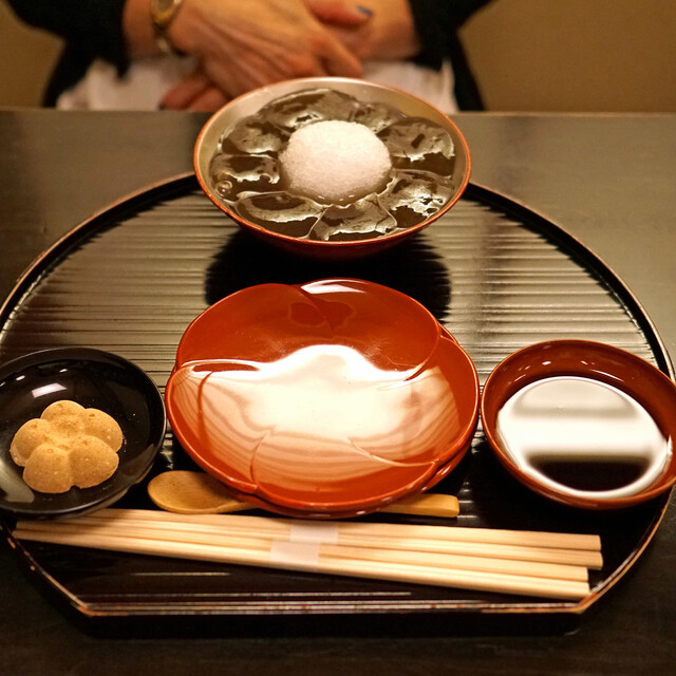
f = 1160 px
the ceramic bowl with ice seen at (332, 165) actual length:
141 mm
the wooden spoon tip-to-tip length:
130 mm
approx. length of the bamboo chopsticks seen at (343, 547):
235 mm
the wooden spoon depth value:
481 mm
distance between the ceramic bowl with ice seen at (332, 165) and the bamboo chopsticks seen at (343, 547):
206 mm
